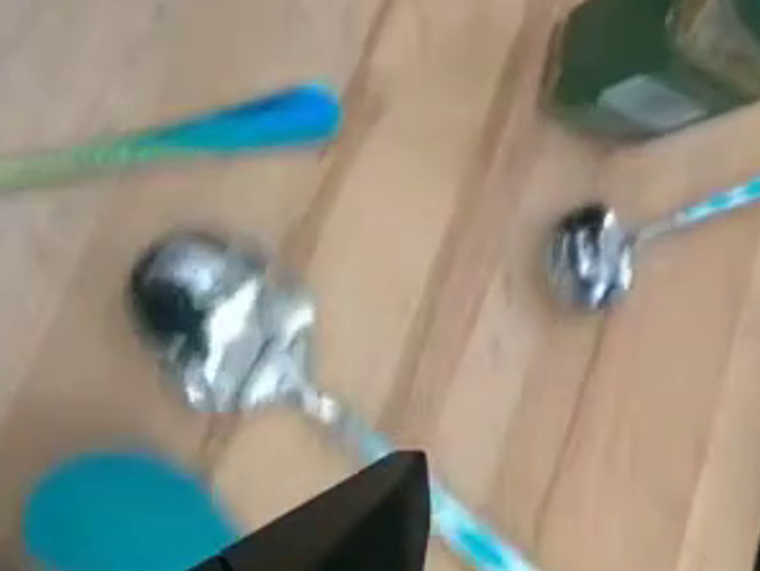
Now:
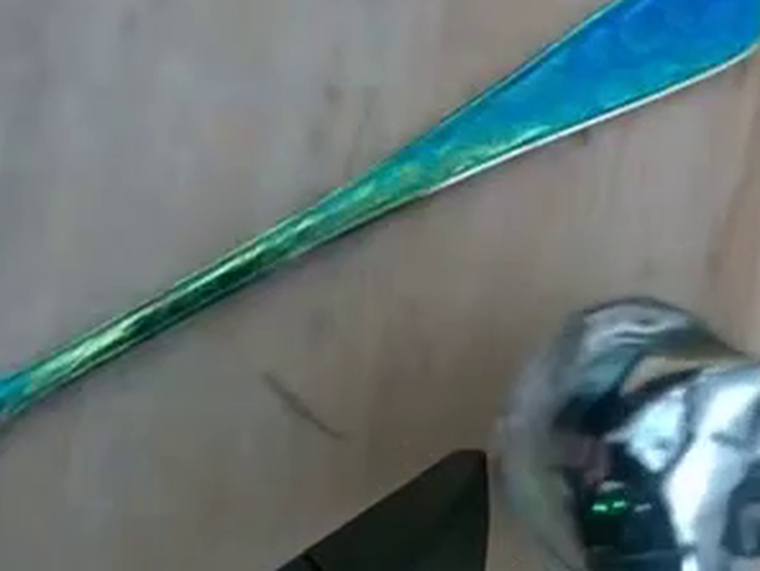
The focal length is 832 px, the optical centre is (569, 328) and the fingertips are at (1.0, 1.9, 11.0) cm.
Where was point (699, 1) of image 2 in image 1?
[301, 108]
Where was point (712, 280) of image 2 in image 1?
[284, 252]
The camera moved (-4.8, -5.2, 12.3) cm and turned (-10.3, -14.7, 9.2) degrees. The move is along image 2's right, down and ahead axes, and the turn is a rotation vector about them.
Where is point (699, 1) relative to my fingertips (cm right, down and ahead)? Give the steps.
In image 1: (301, 108)
Lens distortion: small
With the camera's turn undone = (301, 108) rotated by (10.3, 14.7, -9.2) degrees = (470, -15)
Shift in x = 470 − 699 = -229 px
Pixels from centre = 470 − 569 = -99 px
Depth = (focal length × move right − pixels from centre × move ahead) ÷ shift = (832 × (-4.8) − (-99) × 12.3) ÷ (-229) = (-3993.6 − (-1217.7)) ÷ (-229) = -2775.9 ÷ (-229) = 12.1 cm
Right of the camera = (x − centre x) × depth ÷ focal length = (699 − 569) × 12.1 ÷ 832 = 1.9 cm
Down from the camera = (y − centre y) × depth ÷ focal length = (1 − 328) × 12.1 ÷ 832 = -4.8 cm
From the fingertips = (right, down, depth) − fingertips = (1.9, -4.8, 12.1) − (1.0, 1.9, 11.0) = (0.9, -6.7, 1.1) cm
Is that point where the fingertips would close? no
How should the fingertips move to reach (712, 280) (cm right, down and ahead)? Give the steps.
In image 1: (284, 252)
Lens distortion: small
With the camera's turn undone = (284, 252) rotated by (10.3, 14.7, -9.2) degrees = (483, 134)
Shift in x = 483 − 712 = -229 px
Pixels from centre = 483 − 569 = -86 px
Depth = (focal length × move right − pixels from centre × move ahead) ÷ shift = (832 × (-4.8) − (-86) × 12.3) ÷ (-229) = (-3993.6 − (-1057.8)) ÷ (-229) = -2935.8 ÷ (-229) = 12.8 cm
Right of the camera = (x − centre x) × depth ÷ focal length = (712 − 569) × 12.8 ÷ 832 = 2.2 cm
Down from the camera = (y − centre y) × depth ÷ focal length = (280 − 328) × 12.8 ÷ 832 = -0.7 cm
From the fingertips = (right, down, depth) − fingertips = (2.2, -0.7, 12.8) − (1.0, 1.9, 11.0) = (1.2, -2.6, 1.8) cm
Is that point where the fingertips would close? no
